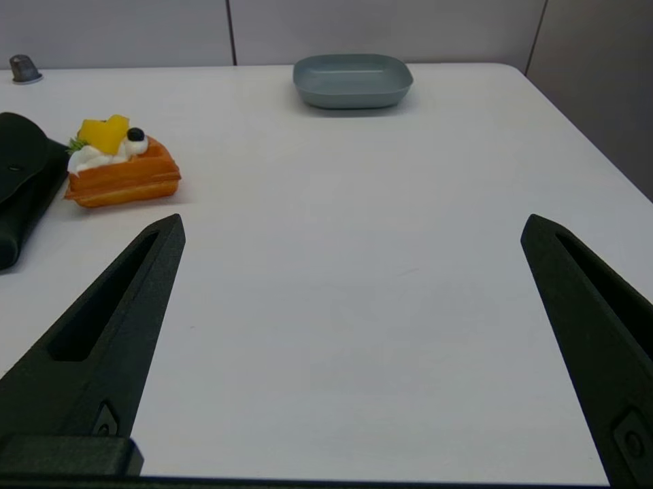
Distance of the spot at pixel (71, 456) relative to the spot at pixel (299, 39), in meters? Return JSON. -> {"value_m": 0.684}
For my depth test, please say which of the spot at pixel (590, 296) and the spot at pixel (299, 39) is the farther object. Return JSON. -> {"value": "spot at pixel (299, 39)"}
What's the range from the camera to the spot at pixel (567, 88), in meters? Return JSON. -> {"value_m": 0.711}
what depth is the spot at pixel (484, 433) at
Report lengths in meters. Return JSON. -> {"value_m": 0.251}
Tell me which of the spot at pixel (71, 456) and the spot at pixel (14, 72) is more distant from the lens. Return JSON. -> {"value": "spot at pixel (14, 72)"}
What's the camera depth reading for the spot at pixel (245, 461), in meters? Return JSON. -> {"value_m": 0.237}
